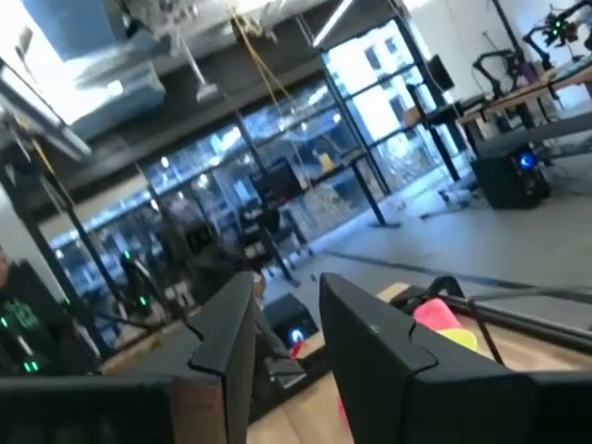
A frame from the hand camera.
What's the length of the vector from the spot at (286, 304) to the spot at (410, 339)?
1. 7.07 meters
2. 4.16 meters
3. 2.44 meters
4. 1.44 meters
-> 3
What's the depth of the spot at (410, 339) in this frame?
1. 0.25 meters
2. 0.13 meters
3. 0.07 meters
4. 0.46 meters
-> 3
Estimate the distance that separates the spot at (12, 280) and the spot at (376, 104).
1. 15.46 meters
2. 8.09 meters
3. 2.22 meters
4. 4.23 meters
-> 4
